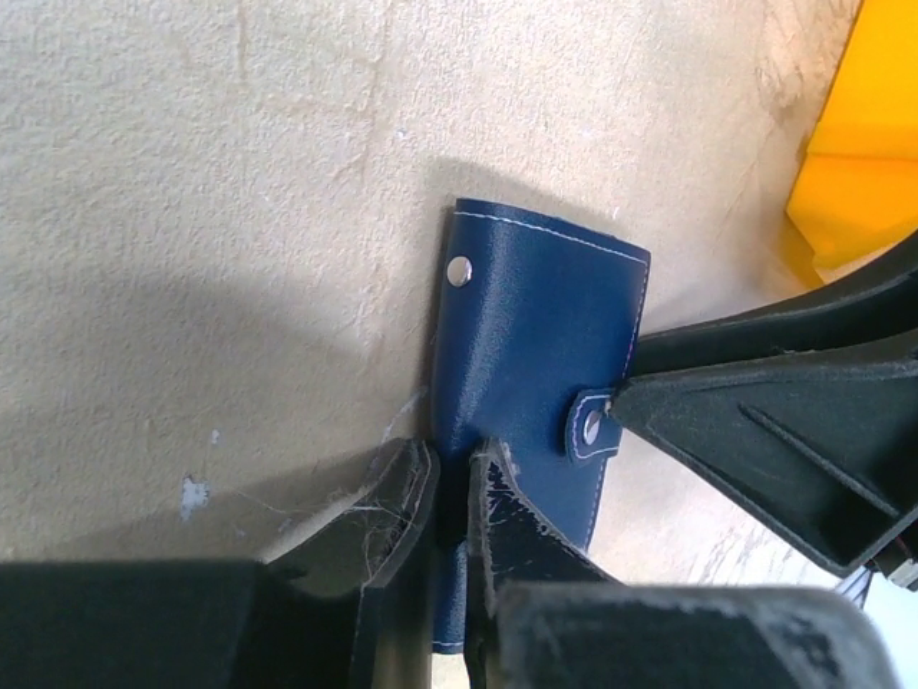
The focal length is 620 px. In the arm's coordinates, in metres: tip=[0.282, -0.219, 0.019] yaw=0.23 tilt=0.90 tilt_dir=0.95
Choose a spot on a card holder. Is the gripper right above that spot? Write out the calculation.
Card holder: at (522, 361)
Going straight down, the gripper lands at: (422, 437)
Error right in the picture ≈ 0.017 m
Error up in the picture ≈ 0.021 m
Picture right, in the arm's axes = (cos(yaw), sin(yaw)) = (cos(0.23), sin(0.23)) = (0.974, 0.228)
Picture up, in the arm's axes = (-sin(yaw), cos(yaw)) = (-0.228, 0.974)
Move = error right × picture right + error up × picture up = 0.017 × (0.974, 0.228) + 0.021 × (-0.228, 0.974) = (0.012, 0.024) m
Goal = tip + move = (0.282, -0.219) + (0.012, 0.024) = (0.294, -0.195) m
Length of the move = √(0.012² + 0.024²) = 0.027 m
Lined up (within 0.02 m)? 0.027 ≥ 0.02, so no
